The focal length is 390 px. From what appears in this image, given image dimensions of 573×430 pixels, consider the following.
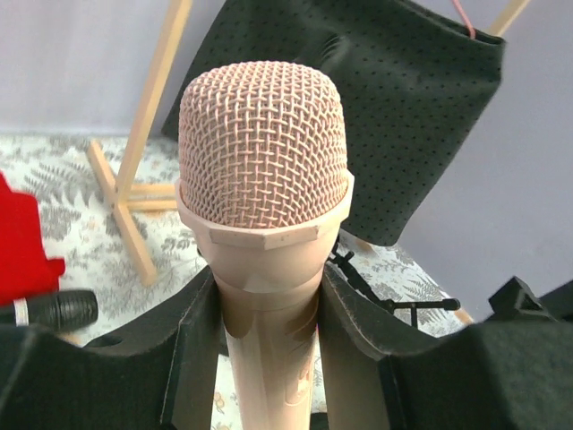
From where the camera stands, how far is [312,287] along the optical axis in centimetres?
11.3

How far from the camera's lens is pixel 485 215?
0.803 metres

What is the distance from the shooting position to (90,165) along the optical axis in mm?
584

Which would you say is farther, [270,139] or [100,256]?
[100,256]

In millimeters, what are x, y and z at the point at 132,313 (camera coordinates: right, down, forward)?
(-177, 113, 435)

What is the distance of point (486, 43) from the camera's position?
53.9 cm

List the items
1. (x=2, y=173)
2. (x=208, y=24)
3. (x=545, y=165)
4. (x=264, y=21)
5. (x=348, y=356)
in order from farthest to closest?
(x=545, y=165)
(x=208, y=24)
(x=264, y=21)
(x=2, y=173)
(x=348, y=356)

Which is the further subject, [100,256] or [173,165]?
[173,165]

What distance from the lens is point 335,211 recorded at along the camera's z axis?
9.6 cm

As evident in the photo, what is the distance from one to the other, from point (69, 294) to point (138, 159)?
0.188 m

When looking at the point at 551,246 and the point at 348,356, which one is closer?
the point at 348,356

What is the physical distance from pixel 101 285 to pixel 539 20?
2.778 feet

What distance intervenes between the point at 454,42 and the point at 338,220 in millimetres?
540

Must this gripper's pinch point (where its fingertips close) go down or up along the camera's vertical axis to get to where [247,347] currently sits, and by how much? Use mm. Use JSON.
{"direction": "down", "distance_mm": 24}

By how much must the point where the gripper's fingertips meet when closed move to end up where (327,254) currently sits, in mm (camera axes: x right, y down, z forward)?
(17, -9, -42)

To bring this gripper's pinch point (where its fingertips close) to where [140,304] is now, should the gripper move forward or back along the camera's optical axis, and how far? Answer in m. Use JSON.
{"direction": "forward", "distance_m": 0.299}

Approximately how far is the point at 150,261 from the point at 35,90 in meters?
0.320

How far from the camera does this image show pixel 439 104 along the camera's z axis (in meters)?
0.580

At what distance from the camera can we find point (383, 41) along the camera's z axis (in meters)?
0.557

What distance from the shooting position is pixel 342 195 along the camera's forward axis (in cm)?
10.0

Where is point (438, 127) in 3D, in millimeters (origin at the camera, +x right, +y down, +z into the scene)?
(235, -135, 601)

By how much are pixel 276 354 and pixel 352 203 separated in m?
0.585

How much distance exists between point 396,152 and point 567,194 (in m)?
0.347

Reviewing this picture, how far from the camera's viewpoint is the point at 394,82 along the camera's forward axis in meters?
0.569

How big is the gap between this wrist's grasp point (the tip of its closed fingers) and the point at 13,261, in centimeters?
35.1

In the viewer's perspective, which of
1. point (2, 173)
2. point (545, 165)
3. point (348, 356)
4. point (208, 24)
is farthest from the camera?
point (545, 165)

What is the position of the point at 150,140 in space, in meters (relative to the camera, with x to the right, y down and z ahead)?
(-0.253, -0.139, 0.712)
